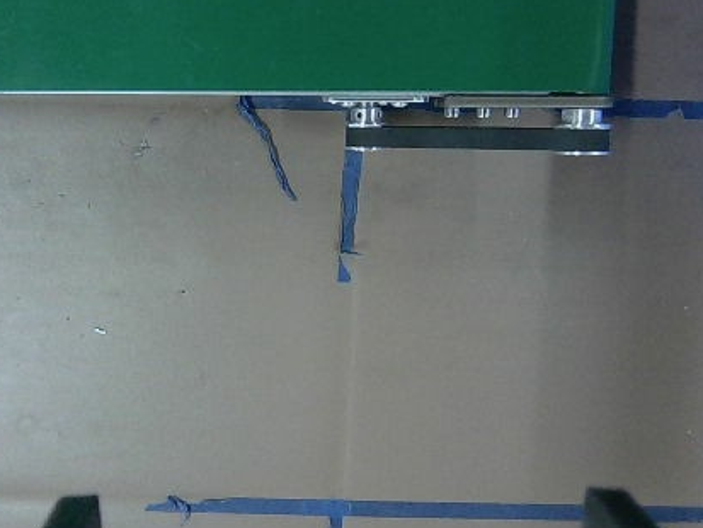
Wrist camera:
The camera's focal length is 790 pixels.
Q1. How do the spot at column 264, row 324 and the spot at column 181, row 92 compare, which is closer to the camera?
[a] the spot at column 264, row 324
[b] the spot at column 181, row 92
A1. [b]

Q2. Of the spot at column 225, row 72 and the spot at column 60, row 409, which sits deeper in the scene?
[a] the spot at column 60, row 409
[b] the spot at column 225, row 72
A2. [a]

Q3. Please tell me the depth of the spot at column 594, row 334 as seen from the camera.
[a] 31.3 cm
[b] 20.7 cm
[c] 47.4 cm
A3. [c]

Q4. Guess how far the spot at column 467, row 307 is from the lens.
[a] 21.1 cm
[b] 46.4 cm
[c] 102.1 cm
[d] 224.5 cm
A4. [b]

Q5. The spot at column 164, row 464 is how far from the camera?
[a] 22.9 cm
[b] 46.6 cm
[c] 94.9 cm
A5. [b]

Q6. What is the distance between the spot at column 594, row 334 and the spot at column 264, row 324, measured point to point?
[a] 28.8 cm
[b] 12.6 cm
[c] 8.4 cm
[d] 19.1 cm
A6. [d]

